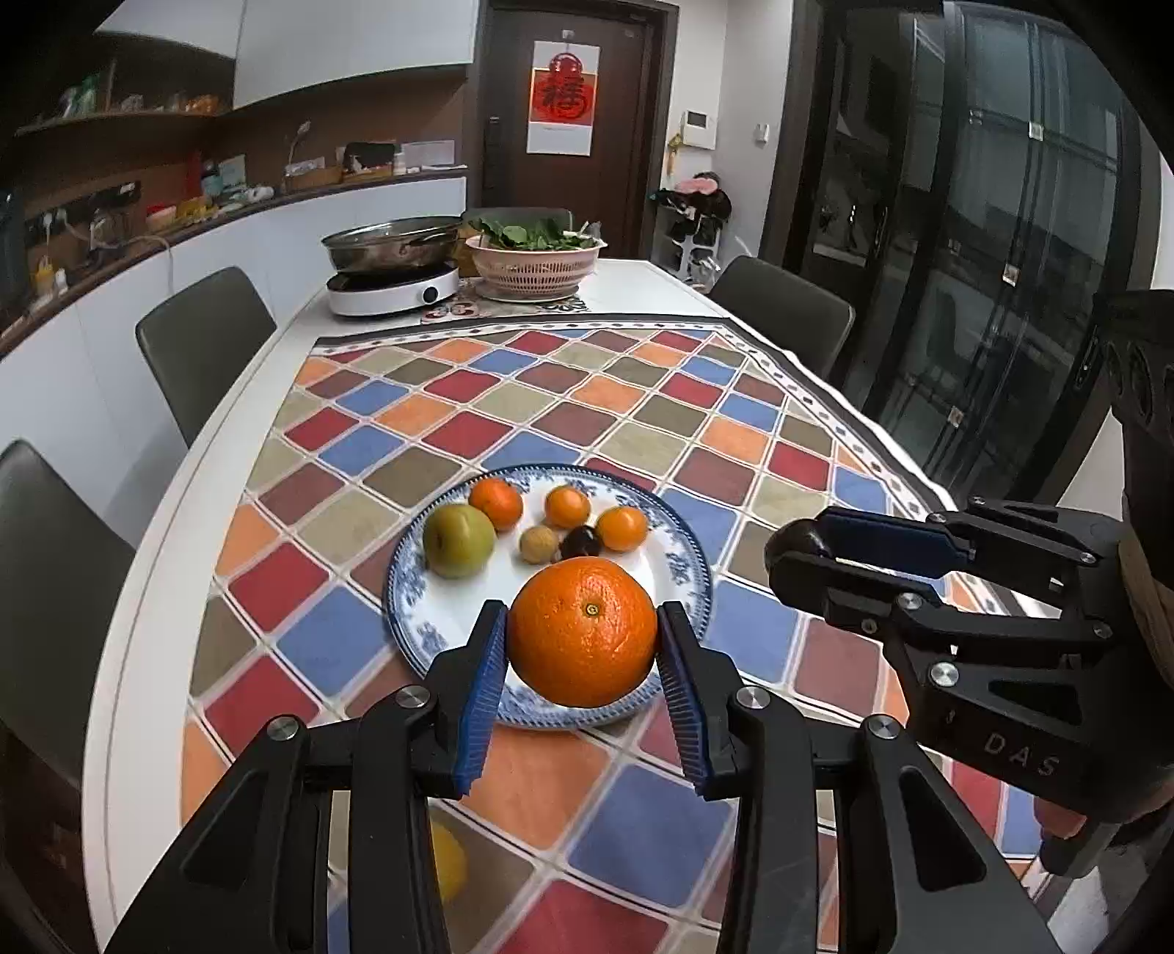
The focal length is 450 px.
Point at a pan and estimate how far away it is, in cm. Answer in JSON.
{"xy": [389, 251], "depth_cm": 58.9}
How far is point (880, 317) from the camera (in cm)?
126.6
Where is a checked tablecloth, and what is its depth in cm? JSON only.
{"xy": [638, 410], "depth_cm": 47.8}
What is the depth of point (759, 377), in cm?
58.5
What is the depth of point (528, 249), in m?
0.74
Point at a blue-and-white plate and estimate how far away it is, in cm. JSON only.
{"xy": [412, 587], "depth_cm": 27.5}
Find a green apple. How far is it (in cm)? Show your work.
Location: (458, 540)
Endpoints: (454, 502), (465, 580)
Size in pixels = √((465 - 454)² + (580 - 502)²) = 79 px
Physical size ≈ 5.0 cm
Distance from the camera = focal length · physical size / size in pixels = 450 · 5.0 / 79 = 28.5 cm
